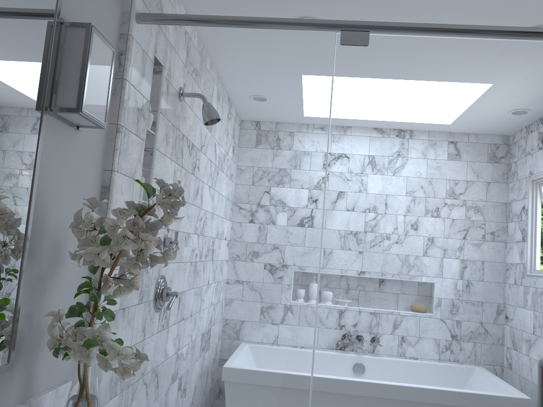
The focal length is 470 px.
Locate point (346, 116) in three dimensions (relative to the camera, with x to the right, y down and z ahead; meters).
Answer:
(1.05, -1.23, 6.62)

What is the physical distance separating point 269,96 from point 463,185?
112 inches

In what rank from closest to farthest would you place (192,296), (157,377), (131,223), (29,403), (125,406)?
(131,223) < (29,403) < (125,406) < (157,377) < (192,296)

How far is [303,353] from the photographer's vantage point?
525 centimetres

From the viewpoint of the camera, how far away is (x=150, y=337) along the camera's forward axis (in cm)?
431

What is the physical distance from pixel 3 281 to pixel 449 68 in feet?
18.7

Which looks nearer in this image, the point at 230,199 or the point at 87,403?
the point at 87,403

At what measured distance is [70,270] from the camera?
4.68ft

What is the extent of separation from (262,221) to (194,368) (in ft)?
7.14

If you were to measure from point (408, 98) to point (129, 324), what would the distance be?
15.5ft

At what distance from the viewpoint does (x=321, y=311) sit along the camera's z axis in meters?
5.51

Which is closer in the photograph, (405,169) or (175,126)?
(175,126)

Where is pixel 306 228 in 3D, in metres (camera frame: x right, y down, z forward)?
(0.45, 0.33, 6.12)

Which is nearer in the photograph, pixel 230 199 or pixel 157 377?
pixel 157 377

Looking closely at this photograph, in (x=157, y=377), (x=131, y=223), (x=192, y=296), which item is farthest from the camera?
(x=192, y=296)

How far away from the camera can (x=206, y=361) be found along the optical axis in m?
5.09

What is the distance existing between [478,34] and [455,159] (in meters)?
5.02

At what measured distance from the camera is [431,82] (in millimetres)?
6616

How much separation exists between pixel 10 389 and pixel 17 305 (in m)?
0.23

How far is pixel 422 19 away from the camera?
216cm

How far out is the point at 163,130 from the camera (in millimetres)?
5426

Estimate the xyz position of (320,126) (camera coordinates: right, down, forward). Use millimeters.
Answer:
(702, -1109, 6805)

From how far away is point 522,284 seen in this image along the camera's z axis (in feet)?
17.0
